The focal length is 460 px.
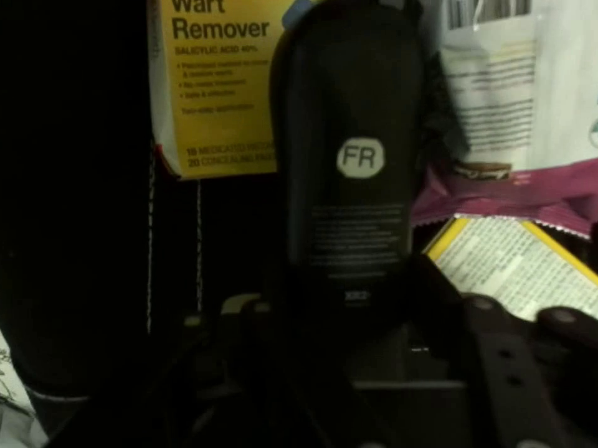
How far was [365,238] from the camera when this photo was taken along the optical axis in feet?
0.474

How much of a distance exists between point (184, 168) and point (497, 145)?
0.378 ft

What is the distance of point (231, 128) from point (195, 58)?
0.029 m

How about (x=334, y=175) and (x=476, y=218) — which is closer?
(x=334, y=175)

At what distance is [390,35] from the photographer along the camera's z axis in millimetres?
133

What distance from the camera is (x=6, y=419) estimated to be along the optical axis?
30.3 cm

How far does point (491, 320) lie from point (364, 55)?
0.079 metres

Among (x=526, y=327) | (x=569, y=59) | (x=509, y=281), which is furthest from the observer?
(x=509, y=281)

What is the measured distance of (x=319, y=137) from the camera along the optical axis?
0.136 metres

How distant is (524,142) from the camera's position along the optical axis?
0.541ft

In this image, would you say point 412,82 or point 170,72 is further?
point 170,72

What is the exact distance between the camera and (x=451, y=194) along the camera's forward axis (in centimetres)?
18.4

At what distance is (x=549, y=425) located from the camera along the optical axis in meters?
0.077

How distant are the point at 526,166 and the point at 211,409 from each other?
0.135 meters

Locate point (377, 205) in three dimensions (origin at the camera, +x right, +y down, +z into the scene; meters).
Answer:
(0.024, -0.006, 0.142)

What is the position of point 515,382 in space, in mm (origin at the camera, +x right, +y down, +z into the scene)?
(41, 30, 90)

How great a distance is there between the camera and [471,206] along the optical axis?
185mm

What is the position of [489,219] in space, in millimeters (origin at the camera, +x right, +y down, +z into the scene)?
(78, -2, 194)

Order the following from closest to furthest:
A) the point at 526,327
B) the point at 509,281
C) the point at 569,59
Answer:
1. the point at 526,327
2. the point at 569,59
3. the point at 509,281

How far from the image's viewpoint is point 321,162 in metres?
0.137

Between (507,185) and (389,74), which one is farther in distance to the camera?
(507,185)

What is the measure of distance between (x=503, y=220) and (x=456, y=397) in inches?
4.62

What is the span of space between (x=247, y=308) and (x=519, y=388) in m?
0.066
